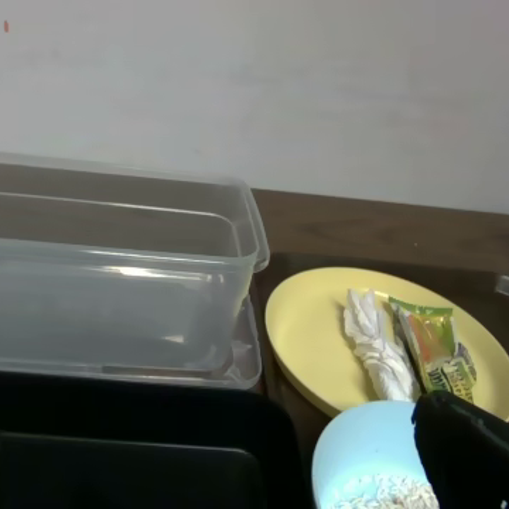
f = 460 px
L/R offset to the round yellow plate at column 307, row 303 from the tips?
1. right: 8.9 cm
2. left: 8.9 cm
1
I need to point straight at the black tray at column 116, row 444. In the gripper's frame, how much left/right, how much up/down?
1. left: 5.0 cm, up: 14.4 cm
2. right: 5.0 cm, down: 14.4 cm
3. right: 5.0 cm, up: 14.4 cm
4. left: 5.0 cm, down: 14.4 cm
4
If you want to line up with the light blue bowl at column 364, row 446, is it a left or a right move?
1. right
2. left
1
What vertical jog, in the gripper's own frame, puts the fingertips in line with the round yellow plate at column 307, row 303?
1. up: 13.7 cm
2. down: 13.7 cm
2
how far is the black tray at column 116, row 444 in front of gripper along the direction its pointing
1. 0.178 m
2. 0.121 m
2
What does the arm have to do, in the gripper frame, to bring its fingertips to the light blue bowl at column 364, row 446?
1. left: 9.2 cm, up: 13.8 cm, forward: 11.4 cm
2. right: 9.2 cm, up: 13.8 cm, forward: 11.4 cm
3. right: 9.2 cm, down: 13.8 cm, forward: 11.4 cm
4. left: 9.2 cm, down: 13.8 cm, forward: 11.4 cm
3
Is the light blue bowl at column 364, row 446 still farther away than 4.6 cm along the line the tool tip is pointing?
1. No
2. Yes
2
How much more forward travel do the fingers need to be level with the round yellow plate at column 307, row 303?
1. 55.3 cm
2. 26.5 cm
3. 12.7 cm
2
